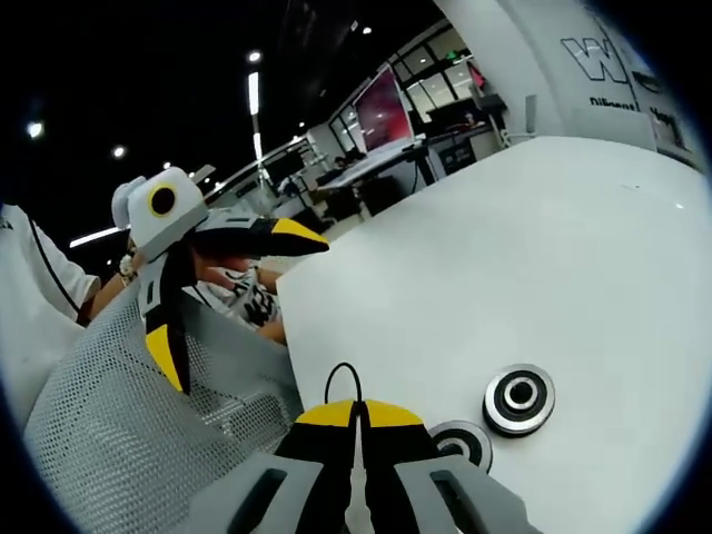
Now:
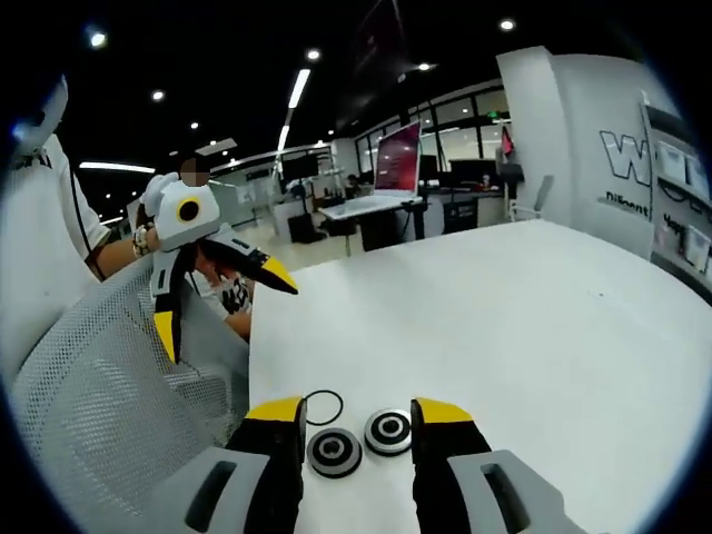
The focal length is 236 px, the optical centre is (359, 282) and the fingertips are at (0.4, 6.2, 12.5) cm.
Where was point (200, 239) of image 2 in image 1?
[189, 234]
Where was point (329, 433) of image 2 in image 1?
[437, 432]
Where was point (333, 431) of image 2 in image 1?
[442, 428]
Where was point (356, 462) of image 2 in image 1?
[490, 458]
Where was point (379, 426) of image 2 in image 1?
[506, 395]
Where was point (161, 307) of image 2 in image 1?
[154, 326]
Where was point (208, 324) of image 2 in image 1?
[234, 339]
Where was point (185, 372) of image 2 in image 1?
[224, 404]
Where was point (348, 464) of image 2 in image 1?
[485, 463]
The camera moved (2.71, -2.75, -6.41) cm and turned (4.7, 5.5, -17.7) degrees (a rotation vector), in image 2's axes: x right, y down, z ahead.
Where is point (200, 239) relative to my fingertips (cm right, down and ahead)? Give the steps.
In image 1: (189, 234)
Lens distortion: too large to triangulate
Estimated depth ≈ 22.2 cm
Right of the camera ≈ -18.1 cm
Down from the camera ≈ -4.9 cm
Offset = (right, down, depth) - fingertips = (-18.1, -4.9, 22.2) - (0.4, 6.2, 12.5) = (-18.5, -11.1, 9.7) cm
Would closing now pinch that exact spot? no
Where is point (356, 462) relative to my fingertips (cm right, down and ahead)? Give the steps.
In image 1: (490, 458)
Lens distortion: too large to triangulate
Estimated depth ≈ 14.0 cm
Right of the camera ≈ -0.2 cm
Down from the camera ≈ 13.6 cm
Offset = (right, down, depth) - fingertips = (-0.2, 13.6, 14.0) - (0.4, 6.2, 12.5) = (-0.6, 7.4, 1.5) cm
Would closing now pinch that exact spot? no
